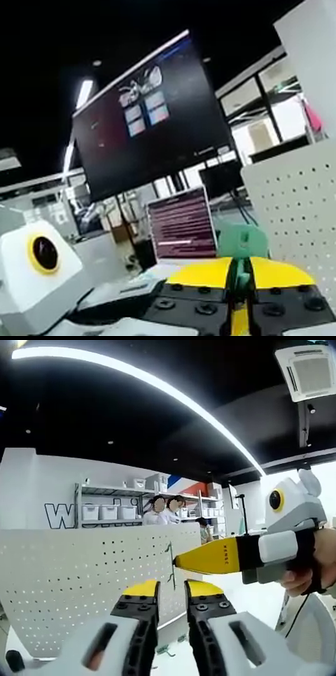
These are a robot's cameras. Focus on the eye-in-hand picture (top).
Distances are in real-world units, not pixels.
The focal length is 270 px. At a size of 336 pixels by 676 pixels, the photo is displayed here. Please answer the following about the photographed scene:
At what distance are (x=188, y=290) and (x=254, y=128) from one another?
4.46 meters

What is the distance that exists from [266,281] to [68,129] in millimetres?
4788

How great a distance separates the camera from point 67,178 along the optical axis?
5300 millimetres

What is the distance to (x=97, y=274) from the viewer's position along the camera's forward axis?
3.41 m

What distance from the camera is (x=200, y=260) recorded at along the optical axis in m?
0.79

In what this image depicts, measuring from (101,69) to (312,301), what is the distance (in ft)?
11.24

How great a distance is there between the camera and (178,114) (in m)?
0.70

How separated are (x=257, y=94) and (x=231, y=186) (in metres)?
2.02

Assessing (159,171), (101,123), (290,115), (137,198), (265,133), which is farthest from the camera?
(137,198)

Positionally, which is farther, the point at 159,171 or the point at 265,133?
the point at 265,133

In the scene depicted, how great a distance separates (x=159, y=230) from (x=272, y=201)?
57.3 centimetres

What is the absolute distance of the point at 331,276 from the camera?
1.215ft

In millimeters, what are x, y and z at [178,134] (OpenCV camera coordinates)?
(28, -88, 708)

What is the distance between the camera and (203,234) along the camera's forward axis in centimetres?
77.3

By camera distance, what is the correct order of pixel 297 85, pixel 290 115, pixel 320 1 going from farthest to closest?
pixel 290 115
pixel 297 85
pixel 320 1

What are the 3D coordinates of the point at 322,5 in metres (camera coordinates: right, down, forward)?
(1.569, -1.735, 2.079)

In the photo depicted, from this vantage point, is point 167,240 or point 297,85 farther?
point 297,85

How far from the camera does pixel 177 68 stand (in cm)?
68.1

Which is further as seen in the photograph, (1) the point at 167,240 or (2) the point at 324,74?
(2) the point at 324,74

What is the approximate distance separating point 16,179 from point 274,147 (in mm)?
5211

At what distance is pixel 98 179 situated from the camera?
936 millimetres

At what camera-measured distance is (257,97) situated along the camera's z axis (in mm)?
4048

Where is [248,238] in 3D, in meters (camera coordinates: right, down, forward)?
(0.037, 0.035, 0.121)
